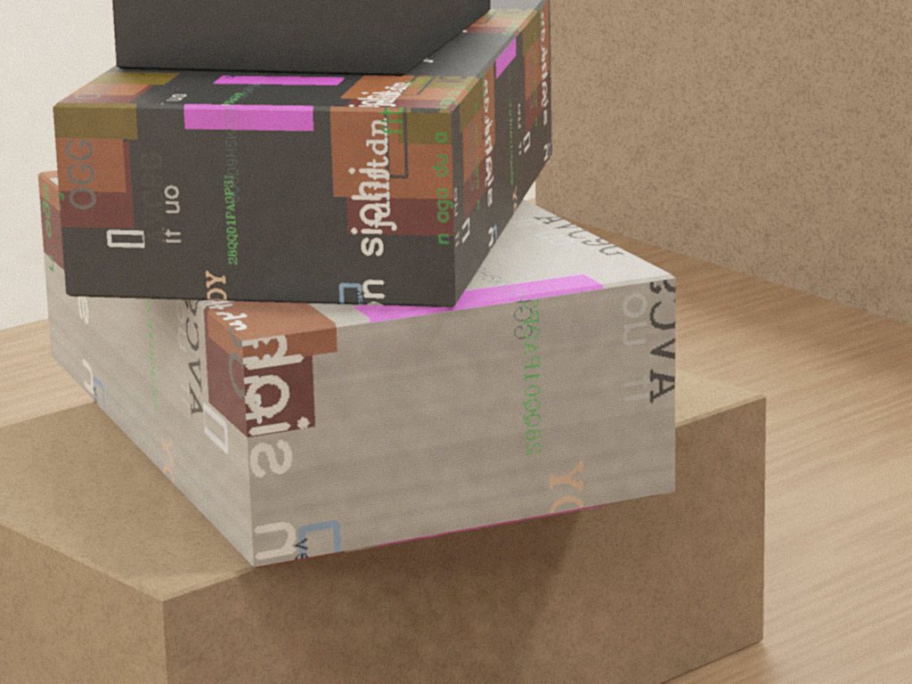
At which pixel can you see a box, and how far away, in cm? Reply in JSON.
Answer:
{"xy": [305, 175], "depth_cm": 54.5}

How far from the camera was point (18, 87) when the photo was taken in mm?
3379

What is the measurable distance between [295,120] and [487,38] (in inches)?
3.30

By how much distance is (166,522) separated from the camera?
575mm

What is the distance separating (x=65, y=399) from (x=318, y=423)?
1.152 feet

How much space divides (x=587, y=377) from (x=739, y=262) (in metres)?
0.452

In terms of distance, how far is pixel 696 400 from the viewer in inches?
25.51

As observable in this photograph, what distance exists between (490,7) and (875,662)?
0.193 meters

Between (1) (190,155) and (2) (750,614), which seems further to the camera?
(2) (750,614)

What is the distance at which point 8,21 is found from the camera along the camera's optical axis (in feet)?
10.984

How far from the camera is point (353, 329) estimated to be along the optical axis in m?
0.541

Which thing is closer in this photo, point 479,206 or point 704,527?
point 479,206

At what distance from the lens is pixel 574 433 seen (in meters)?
0.569

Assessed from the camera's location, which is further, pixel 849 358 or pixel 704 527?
pixel 849 358

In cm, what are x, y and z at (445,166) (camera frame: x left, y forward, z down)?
(0.2, 53.9, -3.7)

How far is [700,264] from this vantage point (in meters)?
1.022

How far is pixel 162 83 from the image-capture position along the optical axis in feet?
1.864

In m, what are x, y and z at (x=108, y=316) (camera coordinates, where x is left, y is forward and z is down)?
(0.085, 0.631, -0.006)
